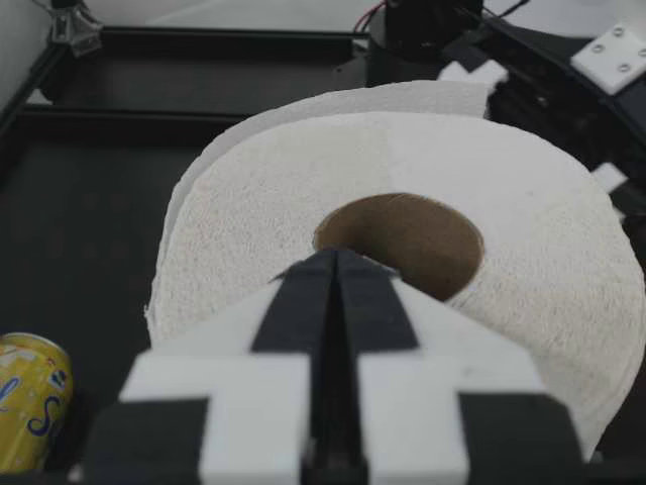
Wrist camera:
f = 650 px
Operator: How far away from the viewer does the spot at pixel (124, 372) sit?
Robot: 0.432 m
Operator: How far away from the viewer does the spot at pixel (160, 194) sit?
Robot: 0.545 m
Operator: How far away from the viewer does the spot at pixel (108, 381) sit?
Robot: 0.428 m
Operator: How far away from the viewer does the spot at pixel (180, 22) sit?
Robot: 0.728 m
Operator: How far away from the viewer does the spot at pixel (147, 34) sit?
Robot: 0.687 m
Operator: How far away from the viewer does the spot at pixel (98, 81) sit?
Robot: 0.657 m
